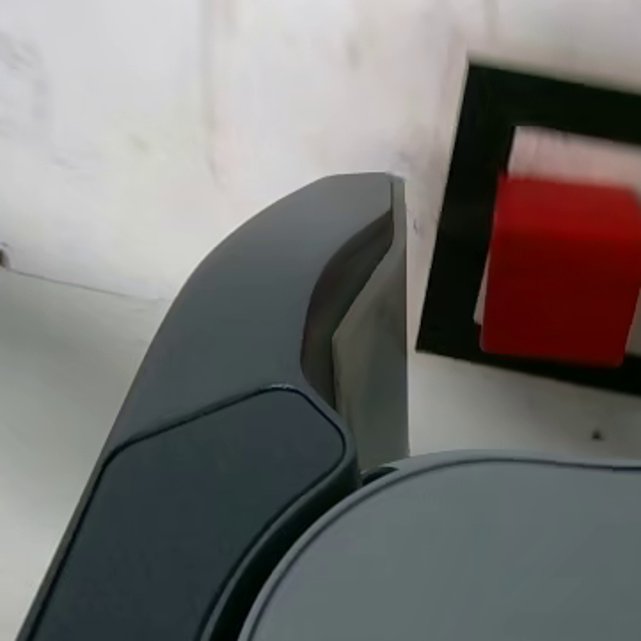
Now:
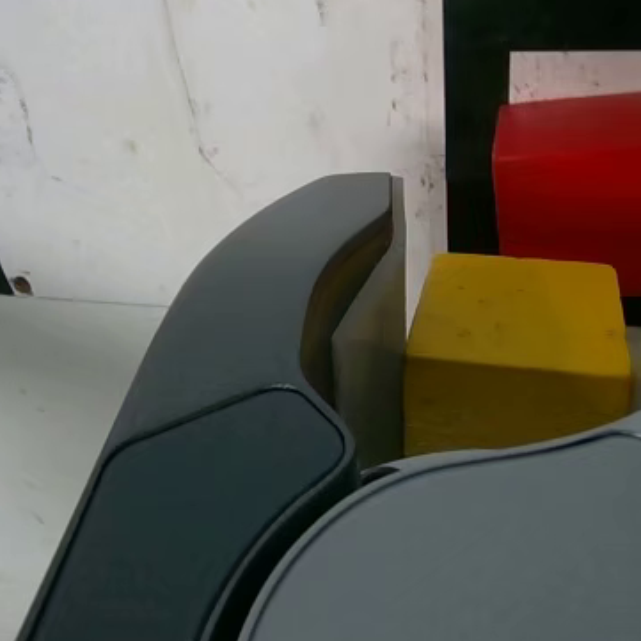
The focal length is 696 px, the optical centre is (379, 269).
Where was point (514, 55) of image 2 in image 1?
[518, 130]
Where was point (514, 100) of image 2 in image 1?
[512, 172]
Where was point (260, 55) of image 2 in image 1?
[286, 88]
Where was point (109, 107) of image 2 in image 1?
[128, 105]
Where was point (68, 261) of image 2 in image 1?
[51, 242]
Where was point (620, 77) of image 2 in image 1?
[608, 170]
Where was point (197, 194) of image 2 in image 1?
[198, 202]
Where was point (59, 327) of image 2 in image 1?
[27, 304]
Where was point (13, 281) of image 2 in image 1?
out of view
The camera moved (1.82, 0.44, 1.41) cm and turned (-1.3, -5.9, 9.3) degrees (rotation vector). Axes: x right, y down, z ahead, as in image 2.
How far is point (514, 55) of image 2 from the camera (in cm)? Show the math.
Match in image 1: (518, 130)
Lens distortion: small
Corrected for the turn = (518, 130) rotated by (1.3, 5.9, -9.3) degrees = (568, 83)
Parallax in x = 568 − 514 = 54 px
Pixels from centre = 568 − 379 = 189 px
Depth = (focal length × move right − pixels from centre × move ahead) / parallax = (696 × 1.82 − 189 × 1.41) / 54 = (1266.72 − 266.49) / 54 = 1000.23 / 54 = 18.5 cm
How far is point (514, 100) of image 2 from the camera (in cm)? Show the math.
Match in image 1: (512, 172)
Lens distortion: small
Corrected for the turn = (512, 172) rotated by (1.3, 5.9, -9.3) degrees = (569, 127)
Parallax in x = 569 − 514 = 55 px
Pixels from centre = 569 − 379 = 190 px
Depth = (focal length × move right − pixels from centre × move ahead) / parallax = (696 × 1.82 − 190 × 1.41) / 55 = (1266.72 − 267.9) / 55 = 998.82 / 55 = 18.2 cm
